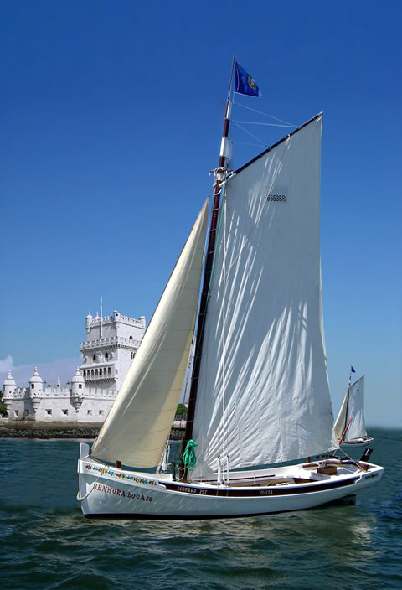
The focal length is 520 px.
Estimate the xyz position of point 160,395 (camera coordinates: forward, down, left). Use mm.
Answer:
(20312, 3917, 1590)

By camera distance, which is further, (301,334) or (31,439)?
(31,439)

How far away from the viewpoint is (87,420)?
7819 centimetres

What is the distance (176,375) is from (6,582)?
30.4 feet

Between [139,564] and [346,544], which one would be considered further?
[346,544]

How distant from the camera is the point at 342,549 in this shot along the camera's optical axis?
17469 millimetres

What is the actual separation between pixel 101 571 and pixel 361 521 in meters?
11.8

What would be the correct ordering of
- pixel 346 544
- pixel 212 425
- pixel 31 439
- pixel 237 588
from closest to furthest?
pixel 237 588 → pixel 346 544 → pixel 212 425 → pixel 31 439

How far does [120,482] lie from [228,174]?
13.2 metres

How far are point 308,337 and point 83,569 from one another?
536 inches

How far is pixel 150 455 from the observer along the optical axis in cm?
2047

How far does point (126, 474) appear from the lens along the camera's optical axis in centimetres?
1867

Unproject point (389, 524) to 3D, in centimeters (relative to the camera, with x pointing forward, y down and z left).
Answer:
(2144, 946, -780)

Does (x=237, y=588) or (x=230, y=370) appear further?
(x=230, y=370)

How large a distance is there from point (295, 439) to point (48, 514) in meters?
10.6

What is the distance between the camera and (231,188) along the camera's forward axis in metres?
22.4

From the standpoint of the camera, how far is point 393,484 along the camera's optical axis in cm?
3234

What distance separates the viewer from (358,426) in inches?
2489

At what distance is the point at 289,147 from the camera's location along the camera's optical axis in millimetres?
23406

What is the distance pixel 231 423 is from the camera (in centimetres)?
2148

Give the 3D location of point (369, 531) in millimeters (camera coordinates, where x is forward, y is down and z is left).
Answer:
(19953, 9096, -6488)

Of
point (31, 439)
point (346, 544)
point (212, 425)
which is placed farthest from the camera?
point (31, 439)

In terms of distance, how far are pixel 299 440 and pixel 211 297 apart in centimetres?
743
